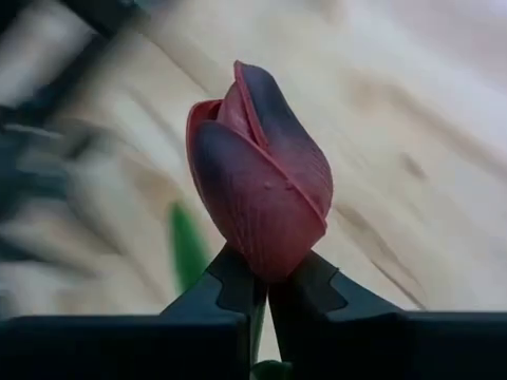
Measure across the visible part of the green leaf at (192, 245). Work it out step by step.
True size ~ 3.3 cm
Edge pixels: (173, 248), (204, 244)
Apparent size = sqrt((204 - 173)**2 + (248 - 244)**2) = 31 px
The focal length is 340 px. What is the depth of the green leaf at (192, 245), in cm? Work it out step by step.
Depth = focal length * true size / apparent size = 340 * 3.3 / 31 = 36.2 cm
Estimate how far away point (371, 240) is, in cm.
28.8
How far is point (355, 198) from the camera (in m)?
0.30
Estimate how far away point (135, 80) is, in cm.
41.3
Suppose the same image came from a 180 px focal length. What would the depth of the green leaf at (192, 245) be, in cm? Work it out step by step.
Depth = focal length * true size / apparent size = 180 * 3.3 / 31 = 19.2 cm
